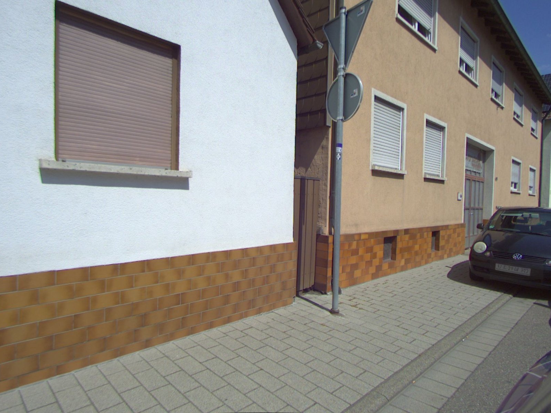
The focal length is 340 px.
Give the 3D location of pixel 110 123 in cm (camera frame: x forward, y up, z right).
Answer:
(297, 70, -146)

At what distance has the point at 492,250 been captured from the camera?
20.5 ft

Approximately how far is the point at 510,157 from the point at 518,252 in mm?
10040

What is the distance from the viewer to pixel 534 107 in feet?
58.9

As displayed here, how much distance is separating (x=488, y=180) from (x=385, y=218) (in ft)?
26.8

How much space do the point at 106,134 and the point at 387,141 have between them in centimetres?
533

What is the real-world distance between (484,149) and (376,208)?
27.2ft

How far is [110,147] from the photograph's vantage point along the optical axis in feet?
9.75

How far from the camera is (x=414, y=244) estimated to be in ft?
24.5

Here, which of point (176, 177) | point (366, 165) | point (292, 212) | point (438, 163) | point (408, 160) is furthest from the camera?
point (438, 163)

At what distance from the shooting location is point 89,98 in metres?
2.83

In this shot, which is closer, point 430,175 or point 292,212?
point 292,212

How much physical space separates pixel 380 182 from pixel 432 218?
8.89 feet

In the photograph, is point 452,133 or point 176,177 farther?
point 452,133

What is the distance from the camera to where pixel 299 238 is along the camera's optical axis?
5.06 metres

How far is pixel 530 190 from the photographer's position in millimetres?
17205

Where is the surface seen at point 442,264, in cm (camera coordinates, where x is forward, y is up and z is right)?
(796, -127, 380)

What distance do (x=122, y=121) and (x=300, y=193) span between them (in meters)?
2.68

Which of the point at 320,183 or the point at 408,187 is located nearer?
the point at 320,183

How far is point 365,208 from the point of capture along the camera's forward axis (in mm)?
6118

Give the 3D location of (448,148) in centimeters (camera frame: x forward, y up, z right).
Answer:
(894, 144, 443)

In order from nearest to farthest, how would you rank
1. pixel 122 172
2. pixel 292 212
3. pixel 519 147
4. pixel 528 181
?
1. pixel 122 172
2. pixel 292 212
3. pixel 519 147
4. pixel 528 181

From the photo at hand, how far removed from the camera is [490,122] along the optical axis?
38.2 feet
